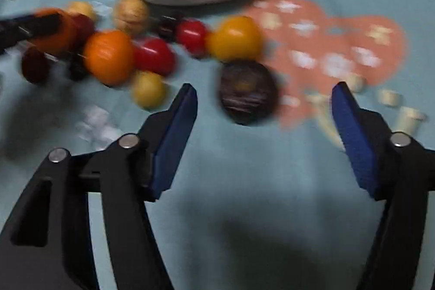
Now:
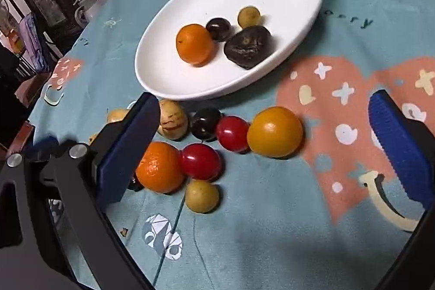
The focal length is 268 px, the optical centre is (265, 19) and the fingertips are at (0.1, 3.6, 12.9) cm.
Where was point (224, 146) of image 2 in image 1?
[182, 47]
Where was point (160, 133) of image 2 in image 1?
[121, 26]
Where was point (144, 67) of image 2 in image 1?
out of view
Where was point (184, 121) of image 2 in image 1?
[147, 19]
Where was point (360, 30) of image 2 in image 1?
out of view
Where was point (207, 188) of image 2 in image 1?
[156, 85]
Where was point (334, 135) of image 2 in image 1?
[292, 58]
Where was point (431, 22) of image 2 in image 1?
out of view
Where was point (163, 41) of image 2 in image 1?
out of view
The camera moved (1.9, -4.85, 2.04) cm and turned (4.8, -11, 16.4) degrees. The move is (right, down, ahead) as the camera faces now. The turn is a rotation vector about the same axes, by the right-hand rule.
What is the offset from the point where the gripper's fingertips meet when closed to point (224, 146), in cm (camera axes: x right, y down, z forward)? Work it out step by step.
In image 1: (182, 47)
Lens distortion: too large to triangulate
Depth by eye ≈ 19.1 cm
Right of the camera ≈ -3.3 cm
Down from the camera ≈ 9.9 cm
Offset = (right, down, depth) - fingertips = (-3.3, 9.9, 19.1) - (0.1, 3.6, 12.9) = (-3.4, 6.3, 6.2) cm
Between the fingers? no
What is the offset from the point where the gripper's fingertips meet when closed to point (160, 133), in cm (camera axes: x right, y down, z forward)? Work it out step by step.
In image 1: (121, 26)
Lens distortion: too large to triangulate
Depth by eye ≈ 22.8 cm
Right of the camera ≈ -10.2 cm
Down from the camera ≈ 11.0 cm
Offset = (right, down, depth) - fingertips = (-10.2, 11.0, 22.8) - (0.1, 3.6, 12.9) = (-10.3, 7.4, 9.9) cm
Between the fingers? no
